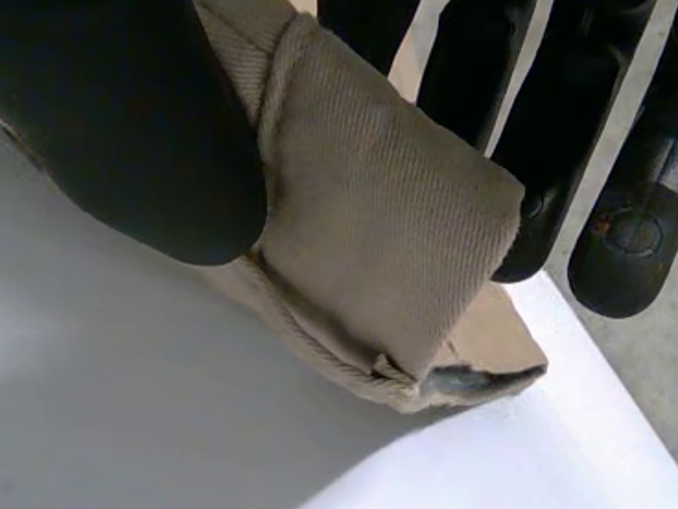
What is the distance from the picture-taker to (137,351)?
9.67 inches

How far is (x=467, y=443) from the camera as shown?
357mm

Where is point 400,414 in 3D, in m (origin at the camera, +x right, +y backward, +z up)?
(0.029, -0.330, -0.074)

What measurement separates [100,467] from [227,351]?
0.245 feet

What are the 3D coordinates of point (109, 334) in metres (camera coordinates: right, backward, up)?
(-0.074, -0.242, -0.026)

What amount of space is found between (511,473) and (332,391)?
128 mm

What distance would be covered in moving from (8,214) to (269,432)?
0.376 ft

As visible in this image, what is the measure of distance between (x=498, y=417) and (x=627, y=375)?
0.266 meters

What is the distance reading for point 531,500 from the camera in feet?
1.215

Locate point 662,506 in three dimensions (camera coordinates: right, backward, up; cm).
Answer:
(23.7, -50.6, -18.5)

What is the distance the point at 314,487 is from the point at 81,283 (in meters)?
0.109

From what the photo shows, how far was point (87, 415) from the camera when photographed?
0.218 metres

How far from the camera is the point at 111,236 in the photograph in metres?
0.270

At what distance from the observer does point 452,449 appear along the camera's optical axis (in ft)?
1.132

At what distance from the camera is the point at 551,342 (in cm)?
53.5

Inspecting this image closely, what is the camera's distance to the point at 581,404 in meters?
0.505

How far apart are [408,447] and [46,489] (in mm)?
167

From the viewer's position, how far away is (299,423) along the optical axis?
0.280 metres
